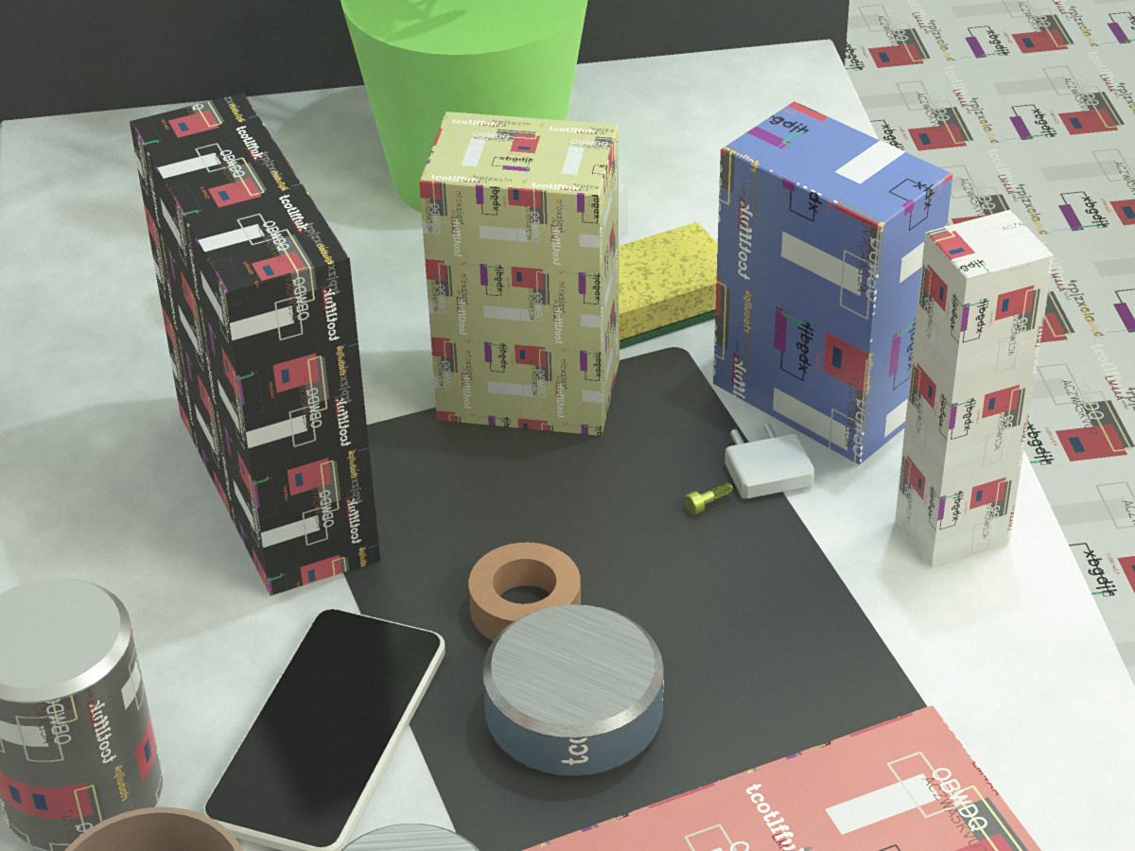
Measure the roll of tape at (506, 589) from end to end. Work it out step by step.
Actual size ≈ 5.8 cm
Edges: (470, 604), (573, 562)
Size in pixels = √((573 - 470)² + (604 - 562)²) = 111 px
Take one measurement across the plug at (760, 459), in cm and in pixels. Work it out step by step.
Actual size ≈ 4.3 cm
Edges: (726, 466), (804, 451)
Size in pixels = √((804 - 726)² + (466 - 451)²) = 79 px
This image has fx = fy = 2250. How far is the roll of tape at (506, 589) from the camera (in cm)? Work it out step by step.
Depth = focal length × actual size / size in pixels = 2250 × 5.8 / 111 = 117.6 cm
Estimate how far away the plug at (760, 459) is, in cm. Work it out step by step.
Depth = focal length × actual size / size in pixels = 2250 × 4.3 / 79 = 122.5 cm
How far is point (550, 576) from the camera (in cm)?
113.2
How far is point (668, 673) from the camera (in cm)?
109.7
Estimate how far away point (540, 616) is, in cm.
107.9
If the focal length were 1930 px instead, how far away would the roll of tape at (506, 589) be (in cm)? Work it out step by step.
Depth = focal length × actual size / size in pixels = 1930 × 5.8 / 111 = 100.8 cm
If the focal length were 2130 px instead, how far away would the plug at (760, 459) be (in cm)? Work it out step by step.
Depth = focal length × actual size / size in pixels = 2130 × 4.3 / 79 = 115.9 cm
